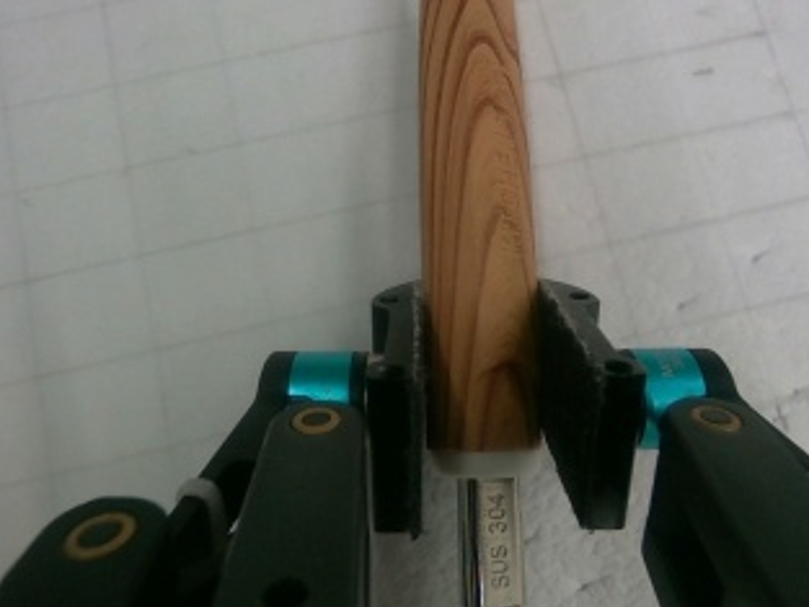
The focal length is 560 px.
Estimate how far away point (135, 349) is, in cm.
11.2
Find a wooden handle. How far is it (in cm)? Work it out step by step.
Position in the image: (476, 187)
Endpoints: (421, 227), (530, 223)
Apparent size = sqrt((530 - 421)**2 + (227 - 223)**2) = 109 px
True size ~ 1.7 cm
Depth = focal length * true size / apparent size = 560 * 1.7 / 109 = 8.7 cm
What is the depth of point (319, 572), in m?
0.049
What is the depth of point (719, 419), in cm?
6.9
